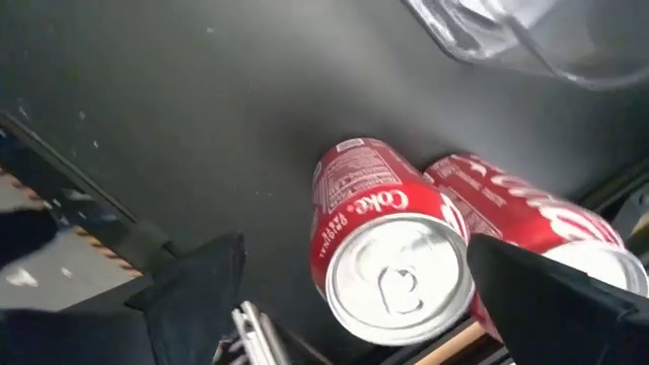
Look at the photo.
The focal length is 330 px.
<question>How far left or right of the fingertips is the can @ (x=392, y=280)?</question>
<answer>1.4 centimeters to the right or so.</answer>
